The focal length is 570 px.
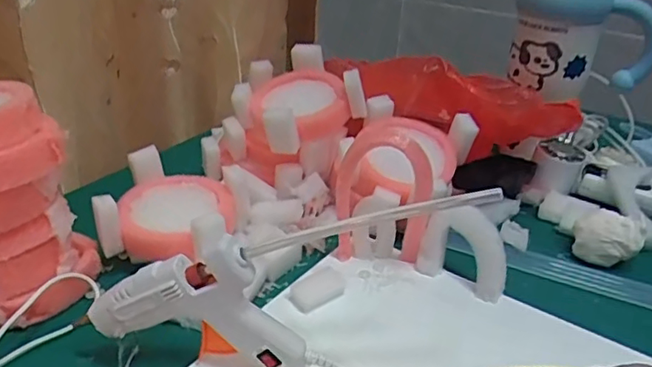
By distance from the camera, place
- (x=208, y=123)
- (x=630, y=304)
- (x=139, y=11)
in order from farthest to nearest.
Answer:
(x=208, y=123) → (x=139, y=11) → (x=630, y=304)

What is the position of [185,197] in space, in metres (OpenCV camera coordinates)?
(-0.128, 0.012, 0.524)

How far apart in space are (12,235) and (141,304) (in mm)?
125

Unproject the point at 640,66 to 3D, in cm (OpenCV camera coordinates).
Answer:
(35.6, -13.2, 65.0)

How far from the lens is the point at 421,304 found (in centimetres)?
47.7

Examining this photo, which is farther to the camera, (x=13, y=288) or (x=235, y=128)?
(x=235, y=128)

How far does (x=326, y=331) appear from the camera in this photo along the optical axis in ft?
1.437

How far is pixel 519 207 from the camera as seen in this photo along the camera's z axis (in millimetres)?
610

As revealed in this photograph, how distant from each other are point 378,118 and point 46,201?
1.035 feet

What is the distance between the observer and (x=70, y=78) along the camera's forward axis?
0.606m

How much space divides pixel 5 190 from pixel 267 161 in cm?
26.0

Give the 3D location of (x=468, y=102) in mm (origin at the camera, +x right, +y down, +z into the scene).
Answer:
(153, -87, 617)

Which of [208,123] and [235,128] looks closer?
[235,128]

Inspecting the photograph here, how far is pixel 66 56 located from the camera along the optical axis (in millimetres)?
595

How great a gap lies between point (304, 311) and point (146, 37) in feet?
1.578

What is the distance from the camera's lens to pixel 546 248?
0.559 m

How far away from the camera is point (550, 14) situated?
2.111ft

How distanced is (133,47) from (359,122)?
0.343 meters

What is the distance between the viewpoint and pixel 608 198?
0.624m

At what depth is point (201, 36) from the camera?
80.6 centimetres

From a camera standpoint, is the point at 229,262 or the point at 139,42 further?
the point at 139,42

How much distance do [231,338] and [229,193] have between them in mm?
169

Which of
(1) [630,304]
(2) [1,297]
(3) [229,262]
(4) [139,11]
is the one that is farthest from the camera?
(4) [139,11]
